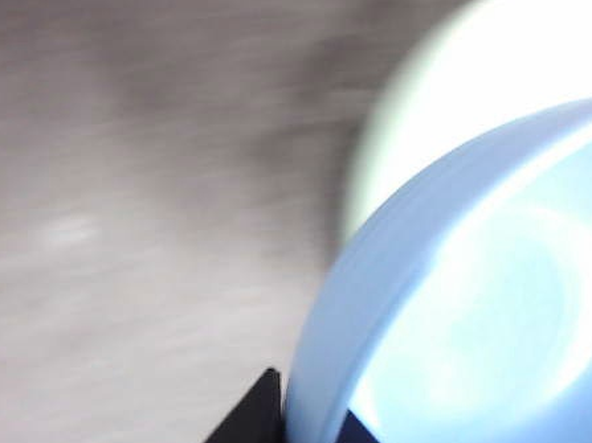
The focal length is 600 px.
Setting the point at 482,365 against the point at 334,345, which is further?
the point at 482,365

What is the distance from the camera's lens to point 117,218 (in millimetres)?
209

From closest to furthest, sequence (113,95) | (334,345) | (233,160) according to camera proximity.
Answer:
(334,345)
(113,95)
(233,160)

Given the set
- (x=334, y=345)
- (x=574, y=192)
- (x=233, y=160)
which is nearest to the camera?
(x=334, y=345)

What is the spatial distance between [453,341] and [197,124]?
119mm

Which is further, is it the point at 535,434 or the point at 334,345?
the point at 535,434

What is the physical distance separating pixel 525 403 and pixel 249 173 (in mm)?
124

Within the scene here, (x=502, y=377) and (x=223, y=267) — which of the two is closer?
(x=502, y=377)

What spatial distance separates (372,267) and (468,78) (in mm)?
195

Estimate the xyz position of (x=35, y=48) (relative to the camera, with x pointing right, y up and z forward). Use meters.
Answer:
(-0.082, 0.054, 0.191)

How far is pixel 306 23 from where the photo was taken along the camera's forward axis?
23.2cm

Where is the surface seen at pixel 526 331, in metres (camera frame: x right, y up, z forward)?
(0.061, -0.029, 0.161)

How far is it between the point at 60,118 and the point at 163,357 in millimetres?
93

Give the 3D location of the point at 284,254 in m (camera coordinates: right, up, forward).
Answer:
(-0.005, -0.013, 0.241)

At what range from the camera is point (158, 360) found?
0.732 feet

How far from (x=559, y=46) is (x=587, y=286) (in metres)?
0.163

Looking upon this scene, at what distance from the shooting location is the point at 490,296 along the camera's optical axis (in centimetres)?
15.6

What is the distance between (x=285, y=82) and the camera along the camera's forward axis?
0.760ft

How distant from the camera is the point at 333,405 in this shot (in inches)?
3.10

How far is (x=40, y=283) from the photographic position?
200mm

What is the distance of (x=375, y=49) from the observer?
24.8 cm

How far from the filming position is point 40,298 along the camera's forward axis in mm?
201

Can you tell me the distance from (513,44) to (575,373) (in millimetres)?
161
